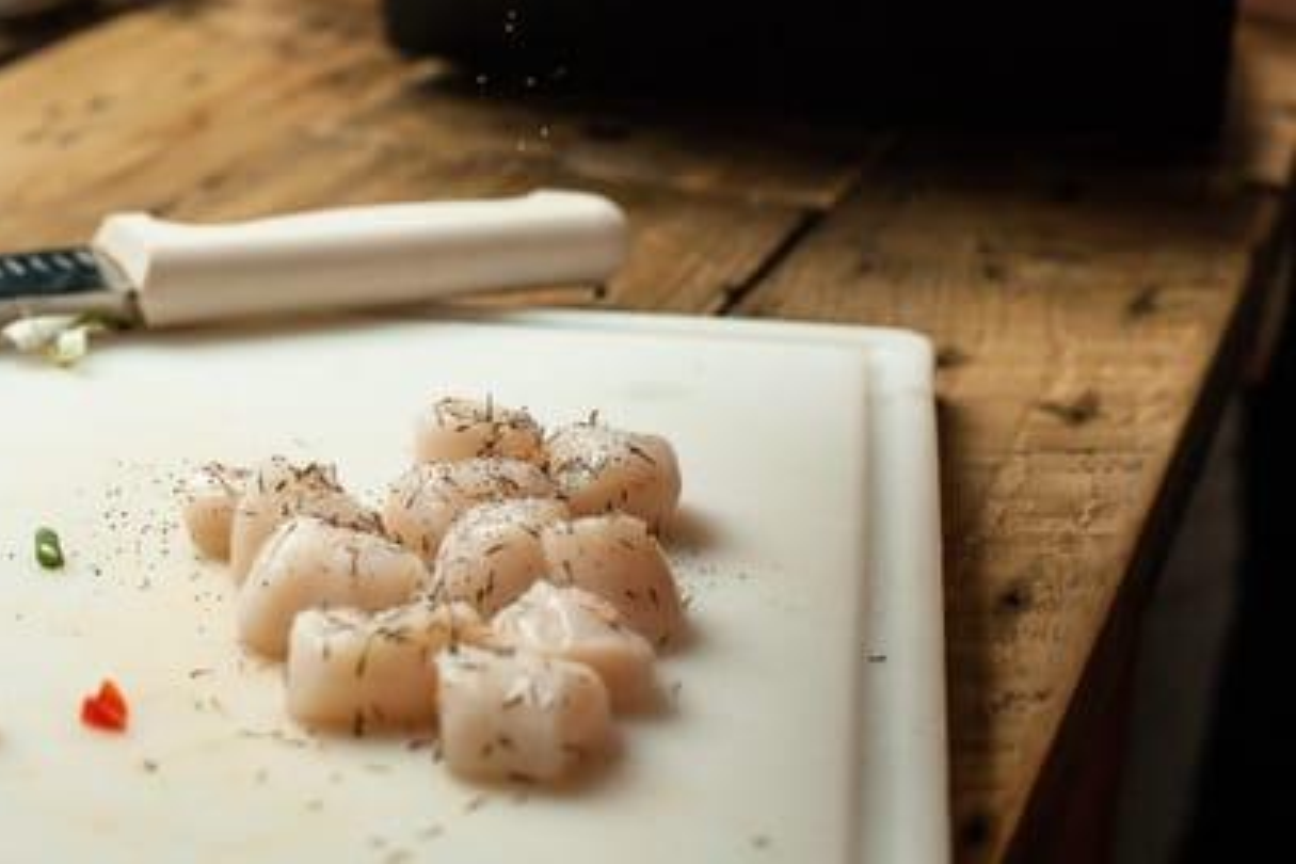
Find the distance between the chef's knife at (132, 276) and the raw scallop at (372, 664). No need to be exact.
23 cm

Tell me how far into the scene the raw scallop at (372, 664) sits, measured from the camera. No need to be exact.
86 cm

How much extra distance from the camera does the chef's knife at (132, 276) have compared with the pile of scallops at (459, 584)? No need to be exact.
17 cm

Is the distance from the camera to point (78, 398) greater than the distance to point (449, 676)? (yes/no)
yes

